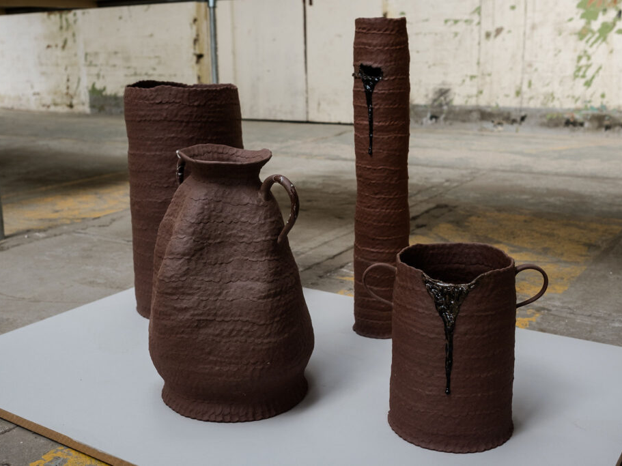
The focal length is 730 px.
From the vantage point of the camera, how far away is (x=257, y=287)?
1.76 m

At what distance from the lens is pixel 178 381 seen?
1797mm

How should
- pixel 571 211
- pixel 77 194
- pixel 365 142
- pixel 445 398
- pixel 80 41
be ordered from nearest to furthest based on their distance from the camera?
pixel 445 398, pixel 365 142, pixel 571 211, pixel 77 194, pixel 80 41

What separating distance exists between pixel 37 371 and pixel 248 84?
695 centimetres

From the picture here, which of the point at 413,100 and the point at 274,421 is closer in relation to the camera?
the point at 274,421

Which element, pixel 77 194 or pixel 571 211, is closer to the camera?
pixel 571 211

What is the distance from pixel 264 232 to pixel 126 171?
411 cm

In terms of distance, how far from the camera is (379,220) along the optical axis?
7.34 feet

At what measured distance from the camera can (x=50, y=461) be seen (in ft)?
5.58

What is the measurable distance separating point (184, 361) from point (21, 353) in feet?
2.34

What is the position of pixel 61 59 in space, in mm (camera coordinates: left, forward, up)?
(3445, 10052, 2391)

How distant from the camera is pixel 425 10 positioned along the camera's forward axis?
24.3 ft

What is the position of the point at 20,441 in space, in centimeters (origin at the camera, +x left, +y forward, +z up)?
(71, 179, -51)

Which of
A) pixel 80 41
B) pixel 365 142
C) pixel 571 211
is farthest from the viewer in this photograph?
pixel 80 41

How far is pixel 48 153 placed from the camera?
653 cm

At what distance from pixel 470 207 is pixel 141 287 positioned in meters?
2.33

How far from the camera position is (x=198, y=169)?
5.85 ft

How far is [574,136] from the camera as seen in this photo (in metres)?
6.91

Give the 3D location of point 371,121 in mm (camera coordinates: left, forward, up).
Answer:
(-179, 2176, 334)

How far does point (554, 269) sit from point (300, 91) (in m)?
5.66

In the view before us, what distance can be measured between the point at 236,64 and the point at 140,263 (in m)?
6.57

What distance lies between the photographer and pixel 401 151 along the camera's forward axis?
2.20 metres

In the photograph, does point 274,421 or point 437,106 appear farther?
point 437,106
